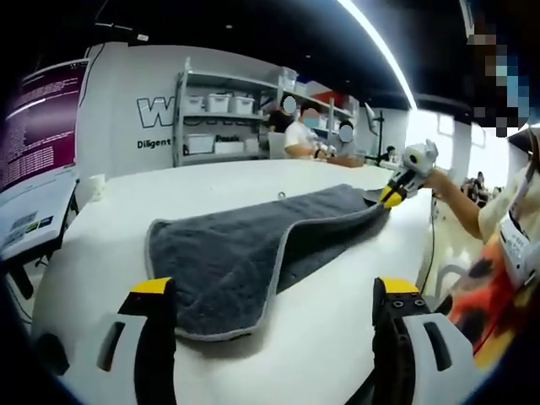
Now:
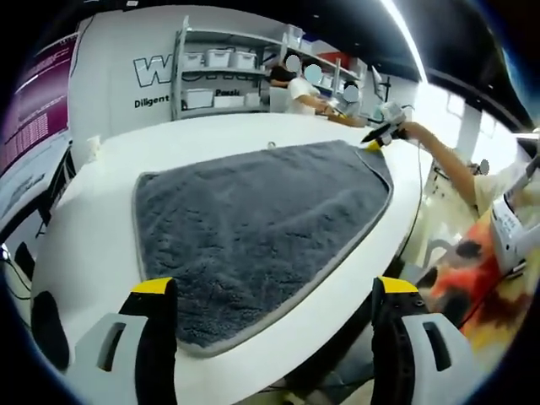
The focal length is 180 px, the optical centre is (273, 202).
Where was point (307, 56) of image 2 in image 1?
[302, 98]
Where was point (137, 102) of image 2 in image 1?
[139, 143]
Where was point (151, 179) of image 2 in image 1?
[164, 227]
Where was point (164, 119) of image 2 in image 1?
[166, 163]
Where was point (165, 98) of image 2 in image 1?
[167, 141]
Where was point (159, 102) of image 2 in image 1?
[162, 145]
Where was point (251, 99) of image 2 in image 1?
[250, 145]
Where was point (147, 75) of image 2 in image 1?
[149, 116]
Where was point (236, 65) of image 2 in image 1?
[235, 110]
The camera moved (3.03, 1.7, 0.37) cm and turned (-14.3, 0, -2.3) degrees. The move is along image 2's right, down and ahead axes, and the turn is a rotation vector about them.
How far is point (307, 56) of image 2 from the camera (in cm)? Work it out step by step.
In image 1: (302, 98)
Lens distortion: too large to triangulate
Depth ≈ 225.8 cm
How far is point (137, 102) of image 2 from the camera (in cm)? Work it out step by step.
In image 1: (139, 143)
Lens distortion: too large to triangulate
Depth ≈ 163.5 cm
